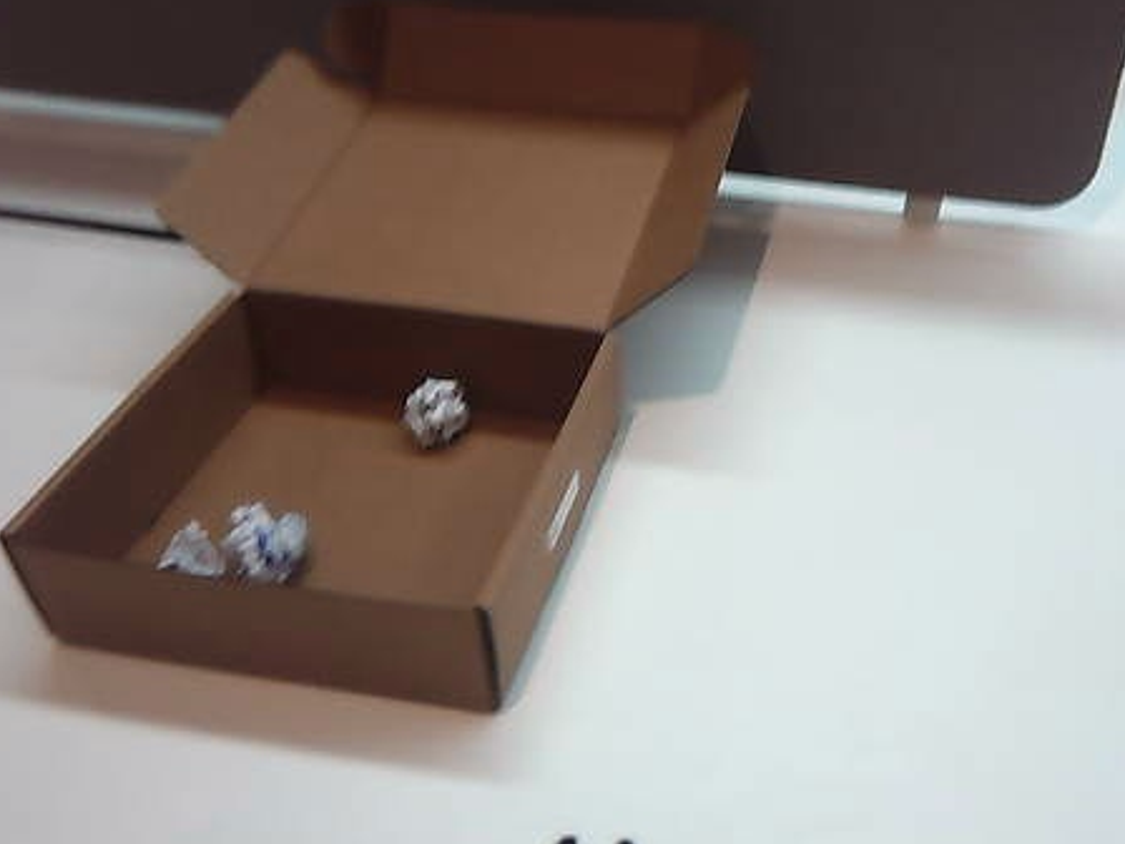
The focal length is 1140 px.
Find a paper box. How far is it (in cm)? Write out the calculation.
Pixel: (455, 199)
Opposite edges: (206, 255), (614, 432)
Span in pixels = sqrt((614 - 206)^2 + (432 - 255)^2) = 445 px
Physical span ≈ 23.6 cm
Depth = focal length * physical span / span in pixels = 1140 * 23.6 / 445 = 60.5 cm
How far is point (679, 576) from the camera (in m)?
0.523
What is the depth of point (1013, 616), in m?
0.506
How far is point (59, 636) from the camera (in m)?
0.483
